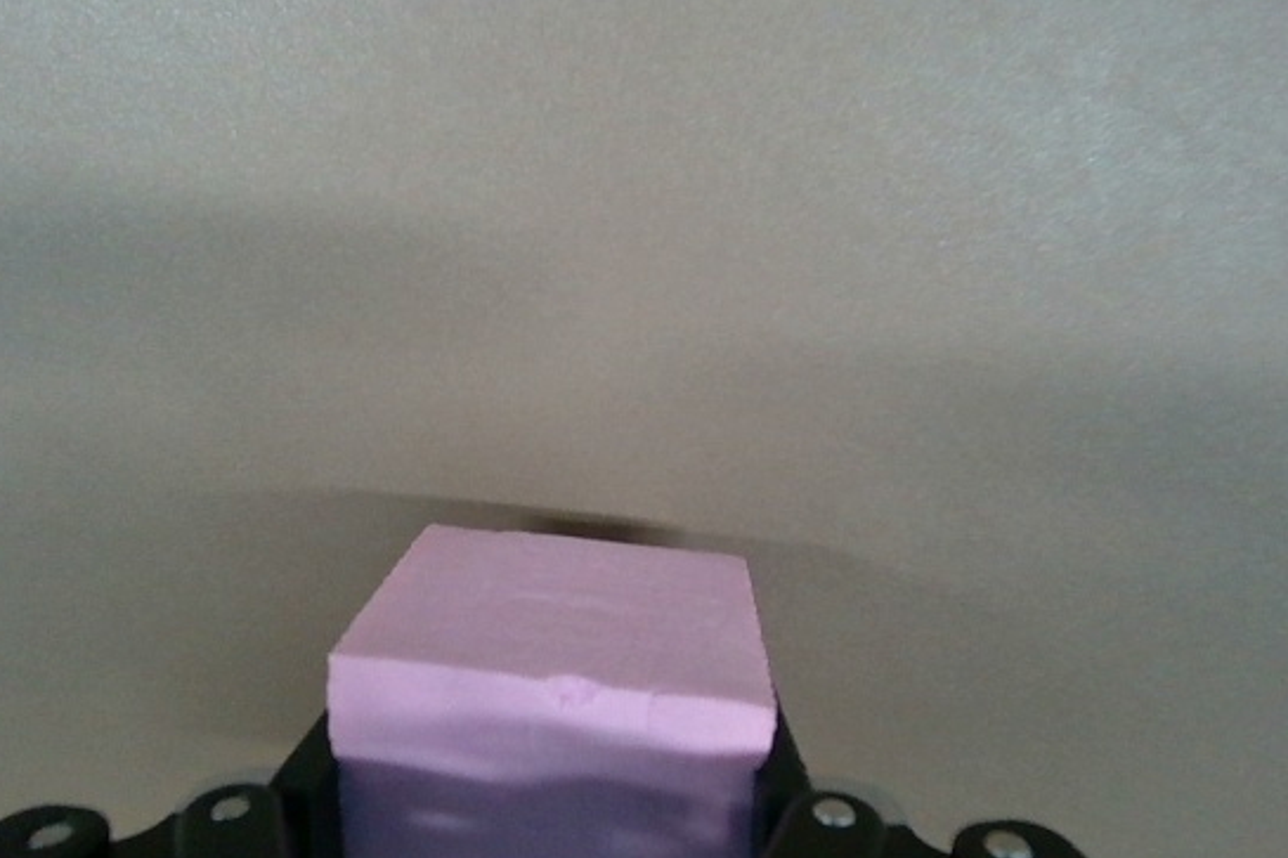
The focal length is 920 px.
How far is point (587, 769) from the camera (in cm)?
12.5
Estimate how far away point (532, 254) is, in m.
0.193
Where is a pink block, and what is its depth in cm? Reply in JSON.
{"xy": [554, 715], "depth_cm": 12.4}
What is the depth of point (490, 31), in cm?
18.3
